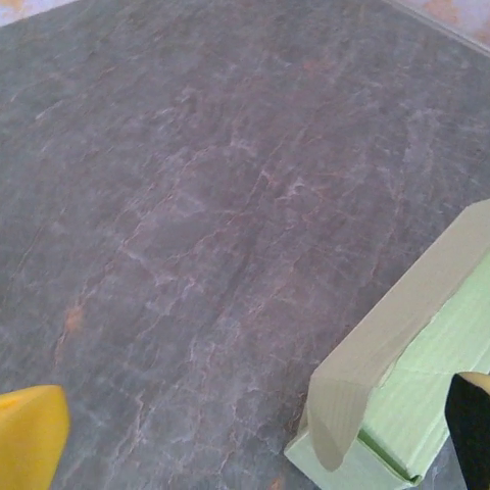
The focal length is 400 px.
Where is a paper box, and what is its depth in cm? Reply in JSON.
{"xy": [372, 431], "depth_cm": 15.3}
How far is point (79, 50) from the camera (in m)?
0.43
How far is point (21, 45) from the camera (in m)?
0.42
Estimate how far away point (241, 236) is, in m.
0.32
